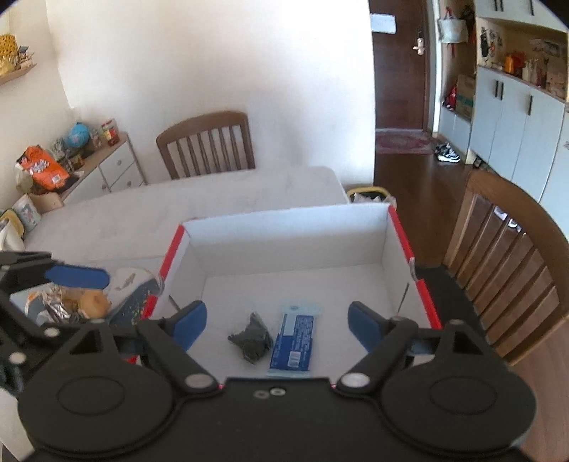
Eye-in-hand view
Operator: Given the dark crumpled packet located at <252, 339> and the table located at <142, 206>, return the one farther from the camera.
Robot: the table
Operator: Can you tell how far the box located at <285, 227> is from the camera, in inches?
Robot: about 13.4 inches
Operator: The blue wrapped bar located at <293, 343> — depth, in inches?
Robot: about 11.5 inches
Operator: Which is closer: point <107, 161>, point <331, 263>?
Robot: point <331, 263>
Operator: delta depth point <161, 52> vs point <184, 219>, in inches?
Robot: about 14.5 inches
Operator: How far off is point <208, 144> from whoever took this picture, in inches?
Robot: about 48.0 inches
